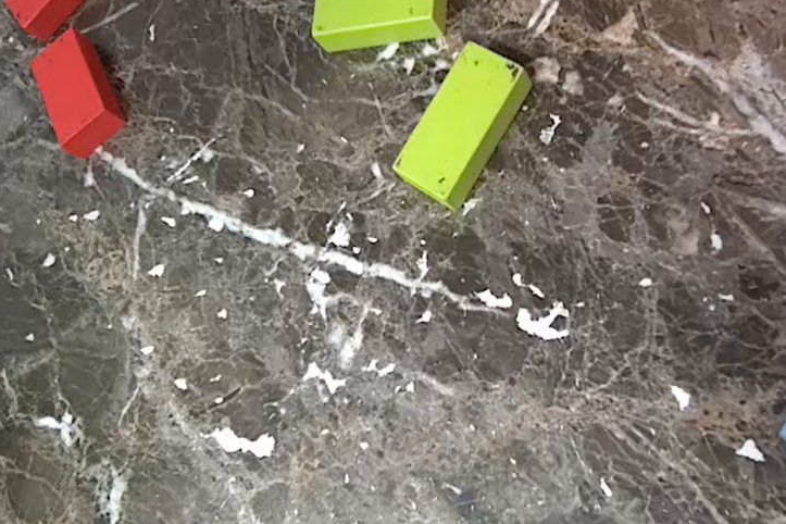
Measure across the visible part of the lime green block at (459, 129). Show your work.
Real span ≈ 6.0 cm
Edge pixels: (424, 191), (502, 57)
Span in the image = sqrt((502 - 424)^2 + (191 - 57)^2) = 155 px
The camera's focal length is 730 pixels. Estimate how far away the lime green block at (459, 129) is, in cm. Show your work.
Distance = focal length * real span / span in the image = 730 * 6.0 / 155 = 28.3 cm
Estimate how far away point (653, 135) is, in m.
0.29
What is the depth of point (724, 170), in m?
0.28
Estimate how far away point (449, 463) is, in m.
0.28
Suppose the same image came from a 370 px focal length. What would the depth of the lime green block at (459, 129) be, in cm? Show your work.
Distance = focal length * real span / span in the image = 370 * 6.0 / 155 = 14.3 cm
